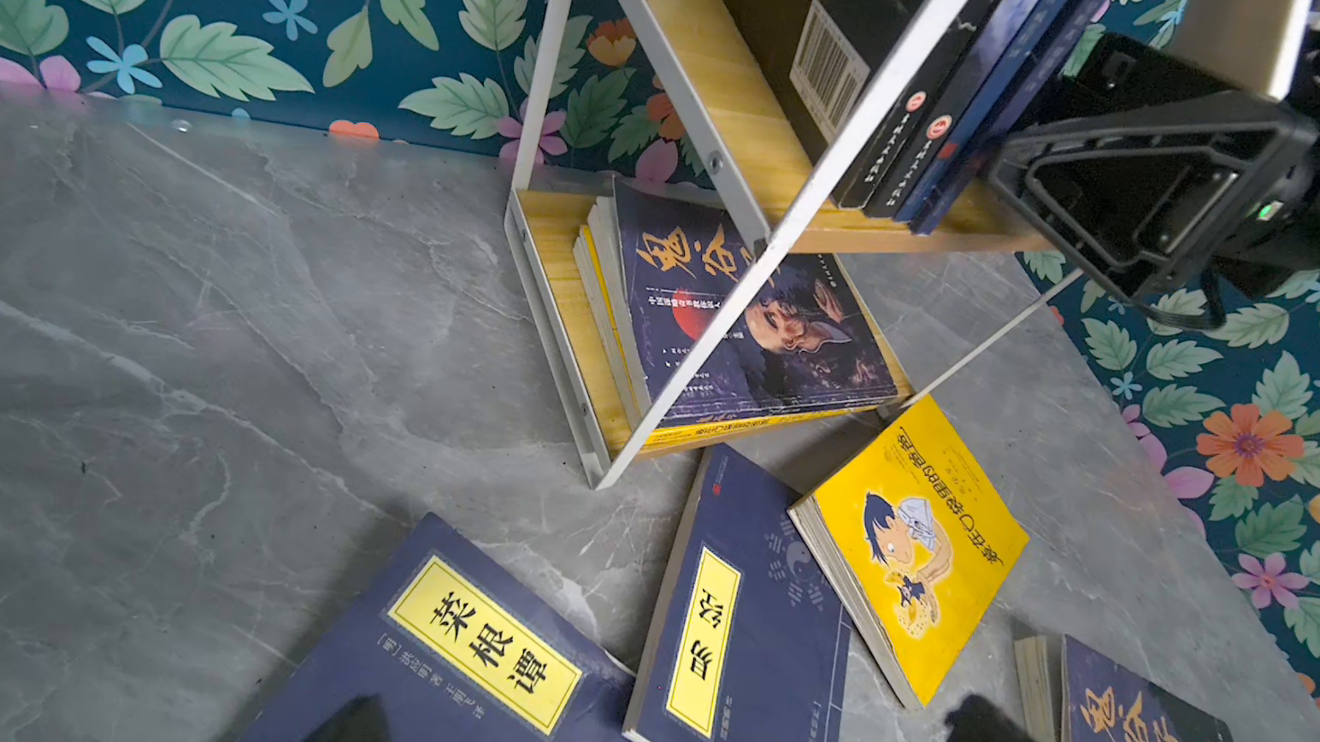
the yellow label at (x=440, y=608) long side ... 9.1 cm.
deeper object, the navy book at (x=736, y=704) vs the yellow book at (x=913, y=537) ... The yellow book.
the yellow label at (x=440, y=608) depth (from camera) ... 26.8 cm.
